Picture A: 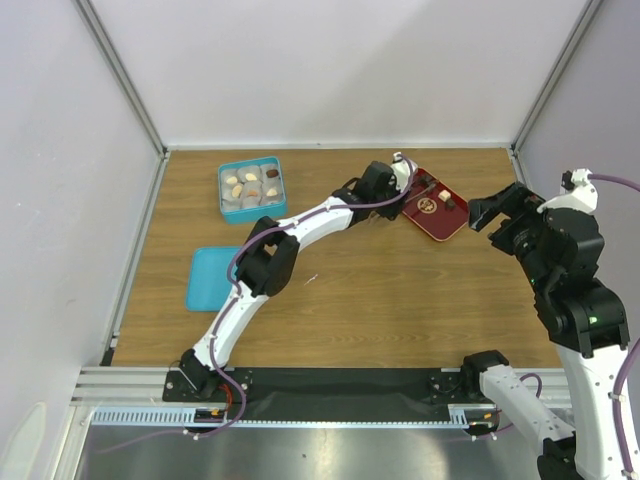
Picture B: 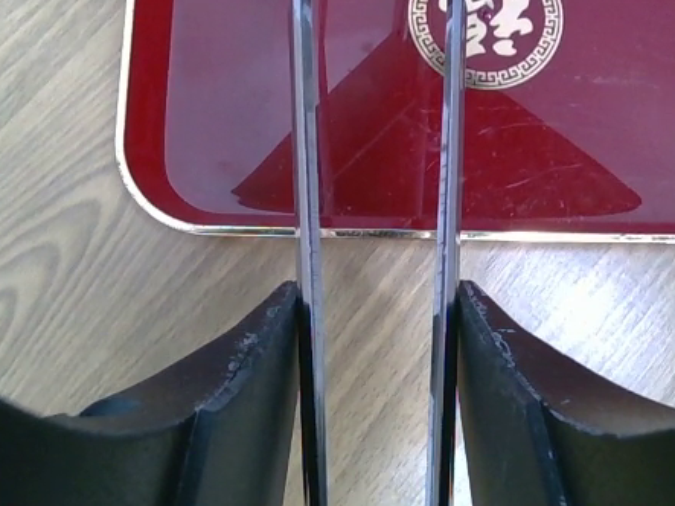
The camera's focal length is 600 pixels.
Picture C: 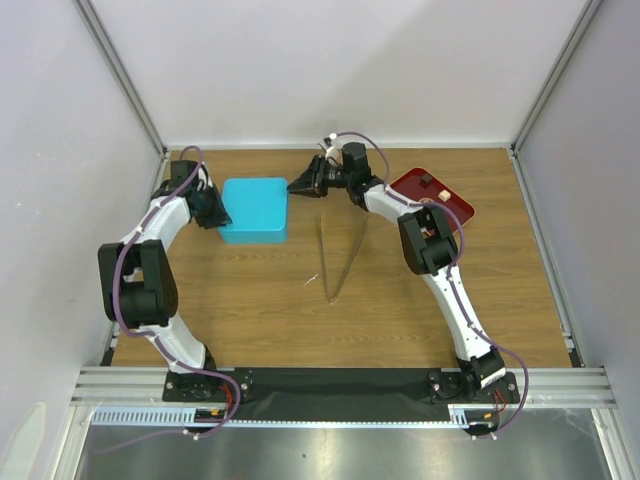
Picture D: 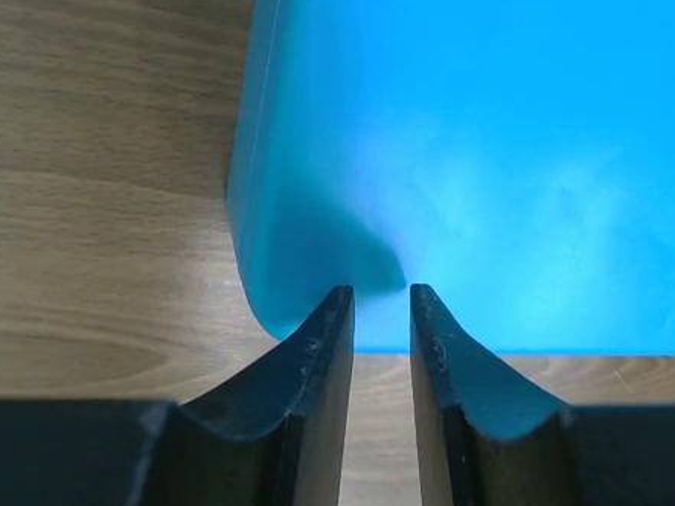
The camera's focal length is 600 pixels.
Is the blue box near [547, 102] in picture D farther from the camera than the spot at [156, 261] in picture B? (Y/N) N
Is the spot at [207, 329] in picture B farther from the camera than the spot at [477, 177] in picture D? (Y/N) Y
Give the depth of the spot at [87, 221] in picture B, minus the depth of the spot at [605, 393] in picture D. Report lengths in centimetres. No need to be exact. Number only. -8
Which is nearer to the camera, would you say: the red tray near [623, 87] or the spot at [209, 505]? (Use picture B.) spot at [209, 505]
